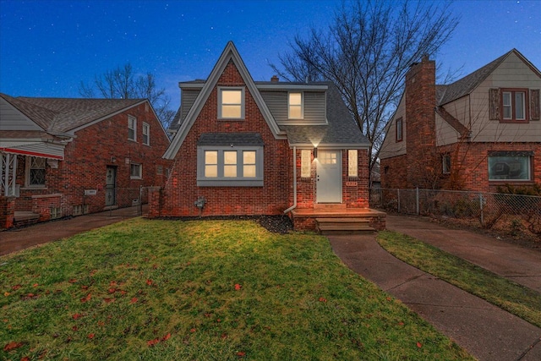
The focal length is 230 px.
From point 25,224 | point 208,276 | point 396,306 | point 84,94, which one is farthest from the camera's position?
point 84,94

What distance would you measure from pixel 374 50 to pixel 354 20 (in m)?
2.51

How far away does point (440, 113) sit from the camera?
12.4 m

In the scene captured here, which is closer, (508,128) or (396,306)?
(396,306)

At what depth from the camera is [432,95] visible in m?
12.7

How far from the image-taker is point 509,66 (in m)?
11.4

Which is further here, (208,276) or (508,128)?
(508,128)

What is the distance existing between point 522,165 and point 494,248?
9004 mm

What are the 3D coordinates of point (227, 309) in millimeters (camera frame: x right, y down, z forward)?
(-583, 1755, 3123)

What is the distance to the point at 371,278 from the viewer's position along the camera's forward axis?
4.16 metres

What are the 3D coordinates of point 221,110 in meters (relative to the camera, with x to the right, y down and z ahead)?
(-2.09, -3.01, 9.81)

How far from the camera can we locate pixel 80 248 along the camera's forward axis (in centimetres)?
550

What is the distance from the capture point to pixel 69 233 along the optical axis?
23.3 feet

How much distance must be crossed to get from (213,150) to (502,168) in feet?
46.3

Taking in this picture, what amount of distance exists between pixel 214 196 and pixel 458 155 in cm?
1187

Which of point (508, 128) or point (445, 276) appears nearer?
point (445, 276)

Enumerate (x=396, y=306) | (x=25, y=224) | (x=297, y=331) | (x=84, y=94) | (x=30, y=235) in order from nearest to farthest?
(x=297, y=331)
(x=396, y=306)
(x=30, y=235)
(x=25, y=224)
(x=84, y=94)

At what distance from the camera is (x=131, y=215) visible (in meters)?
10.4

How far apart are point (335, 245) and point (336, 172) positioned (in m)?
3.81

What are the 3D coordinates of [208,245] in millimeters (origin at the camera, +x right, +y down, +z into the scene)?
(-1578, 1653, 5809)

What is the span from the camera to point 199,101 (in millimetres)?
9508

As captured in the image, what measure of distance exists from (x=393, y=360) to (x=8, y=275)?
6.18 m

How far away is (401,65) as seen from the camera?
15656mm
